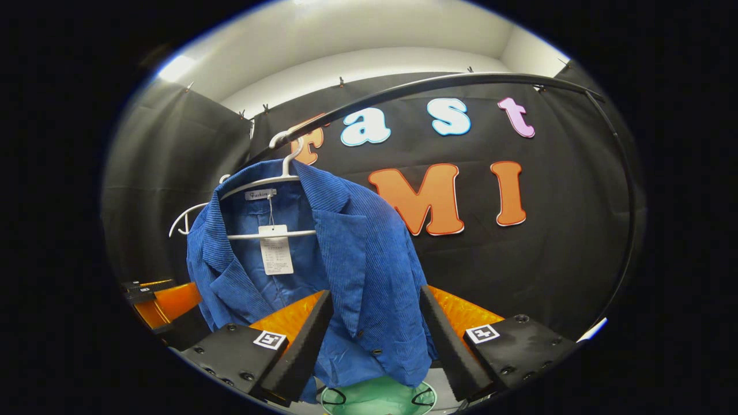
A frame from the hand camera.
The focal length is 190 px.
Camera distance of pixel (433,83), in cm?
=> 16.3 cm
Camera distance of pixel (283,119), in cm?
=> 89.1 cm
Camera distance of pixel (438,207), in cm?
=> 73.1 cm
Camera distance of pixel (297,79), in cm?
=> 95.3 cm
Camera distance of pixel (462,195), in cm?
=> 71.1 cm
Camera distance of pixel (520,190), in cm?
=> 63.6 cm
